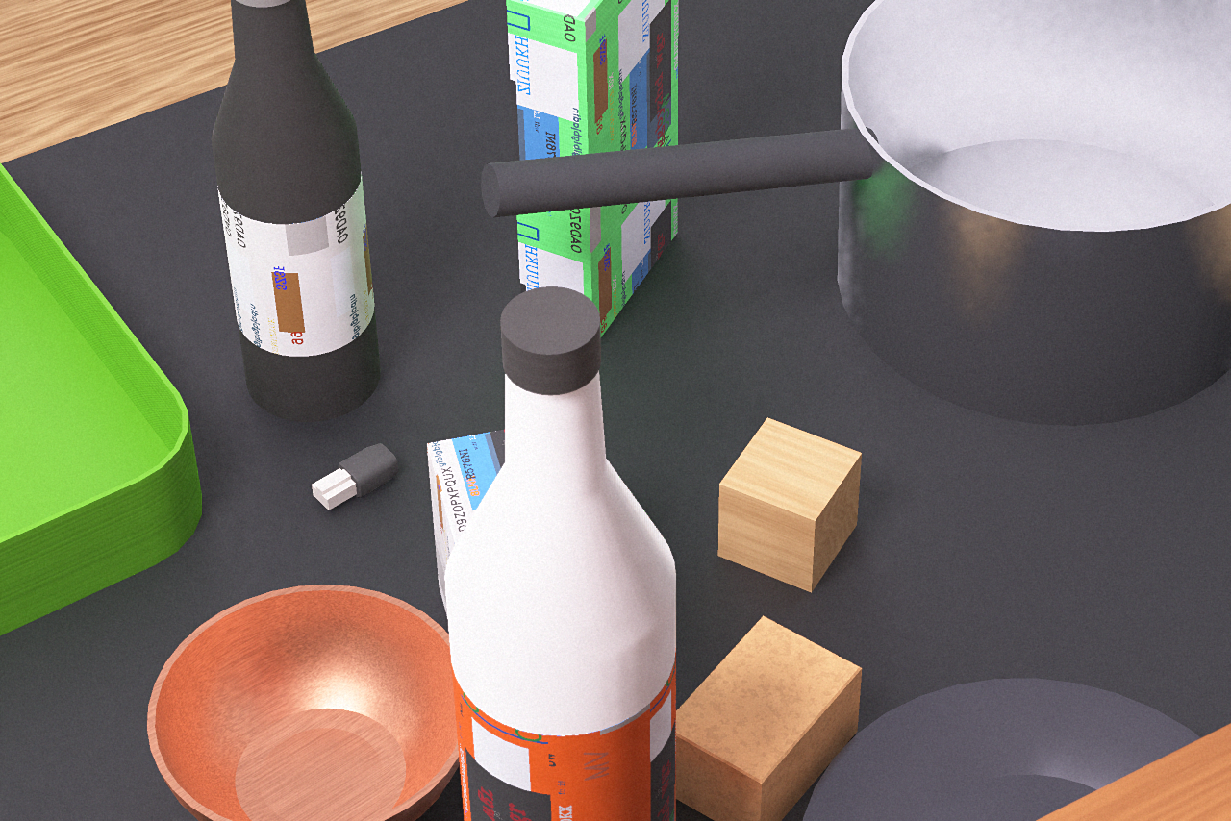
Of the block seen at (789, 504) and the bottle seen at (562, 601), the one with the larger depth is the block.
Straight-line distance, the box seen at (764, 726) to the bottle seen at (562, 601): 0.20m.
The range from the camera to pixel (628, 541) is 0.91m.
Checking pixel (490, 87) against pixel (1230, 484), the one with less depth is pixel (1230, 484).
